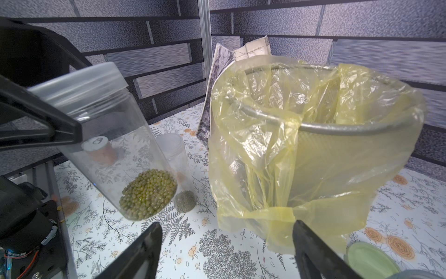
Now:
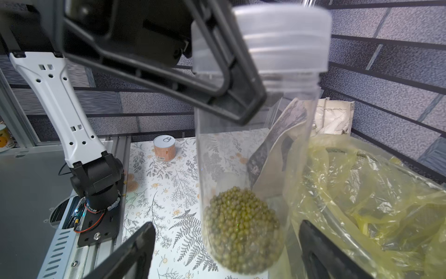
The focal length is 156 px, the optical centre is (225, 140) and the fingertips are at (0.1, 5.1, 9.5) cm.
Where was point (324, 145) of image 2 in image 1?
[243, 69]
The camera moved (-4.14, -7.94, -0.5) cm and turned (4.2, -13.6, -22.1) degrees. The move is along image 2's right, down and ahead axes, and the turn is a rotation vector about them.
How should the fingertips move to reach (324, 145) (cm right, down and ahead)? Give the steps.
Same point in image 1: (243, 69)
Lens distortion: small, but non-square pixels can throw off triangulation
Depth by eye ≈ 28.7 cm
Right of the camera = (x - centre x) * depth / focal length = (324 - 225) * 28.7 / 156 = 18.2 cm
Down from the camera = (y - centre y) * depth / focal length = (145 - 140) * 28.7 / 156 = 0.9 cm
From the fingertips = (right, down, depth) - fingertips = (18.2, 0.9, 28.7) - (0.1, 5.1, 9.5) = (18.1, -4.2, 19.2) cm
If I closed now, would that point be between the fingertips? no
